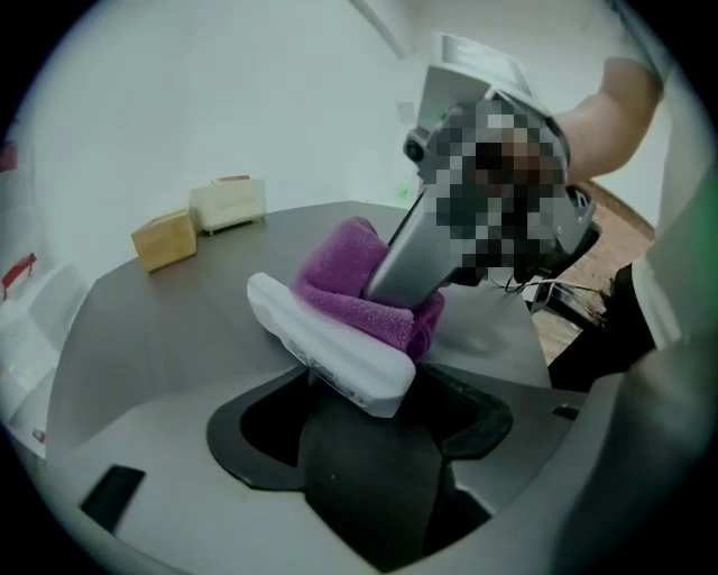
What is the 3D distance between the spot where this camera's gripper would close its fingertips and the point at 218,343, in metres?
0.13

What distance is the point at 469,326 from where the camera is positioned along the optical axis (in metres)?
0.15

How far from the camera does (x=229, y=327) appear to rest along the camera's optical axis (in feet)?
0.43

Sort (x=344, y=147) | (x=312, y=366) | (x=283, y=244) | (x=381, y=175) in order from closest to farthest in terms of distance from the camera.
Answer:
(x=312, y=366) < (x=283, y=244) < (x=344, y=147) < (x=381, y=175)

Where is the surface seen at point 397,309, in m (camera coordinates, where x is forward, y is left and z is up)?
(0.092, -0.020, -0.013)

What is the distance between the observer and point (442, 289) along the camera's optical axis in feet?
0.68

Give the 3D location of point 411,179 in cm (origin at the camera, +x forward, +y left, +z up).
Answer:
(149.1, -48.8, 106.0)

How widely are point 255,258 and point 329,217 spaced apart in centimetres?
34.2

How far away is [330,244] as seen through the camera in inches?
4.07

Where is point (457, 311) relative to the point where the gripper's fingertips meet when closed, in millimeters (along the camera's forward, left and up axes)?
(61, -97, 24)

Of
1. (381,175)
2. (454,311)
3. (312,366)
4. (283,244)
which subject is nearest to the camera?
(312,366)

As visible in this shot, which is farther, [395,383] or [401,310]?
[401,310]

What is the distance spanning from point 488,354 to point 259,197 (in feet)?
1.99

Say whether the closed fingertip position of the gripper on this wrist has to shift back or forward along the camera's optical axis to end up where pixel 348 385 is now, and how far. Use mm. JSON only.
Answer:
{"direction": "back", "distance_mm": 37}

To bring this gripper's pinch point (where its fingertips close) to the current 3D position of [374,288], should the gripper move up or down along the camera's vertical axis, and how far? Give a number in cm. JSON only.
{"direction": "up", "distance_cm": 5.2}

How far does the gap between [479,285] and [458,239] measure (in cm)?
19.6

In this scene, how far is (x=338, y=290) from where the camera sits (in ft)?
0.33

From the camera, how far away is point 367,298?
0.316 feet

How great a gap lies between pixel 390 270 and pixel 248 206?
520 millimetres

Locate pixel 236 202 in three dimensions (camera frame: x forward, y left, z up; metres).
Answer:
(0.374, 0.345, 0.227)

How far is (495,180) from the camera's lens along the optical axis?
0.06 metres

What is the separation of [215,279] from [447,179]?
278 millimetres

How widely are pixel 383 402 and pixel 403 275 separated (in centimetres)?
6.2

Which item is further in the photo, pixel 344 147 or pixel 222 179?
pixel 344 147

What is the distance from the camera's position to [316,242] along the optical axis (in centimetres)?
32.3

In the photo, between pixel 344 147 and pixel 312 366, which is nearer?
pixel 312 366

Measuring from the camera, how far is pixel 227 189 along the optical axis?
33.6 centimetres
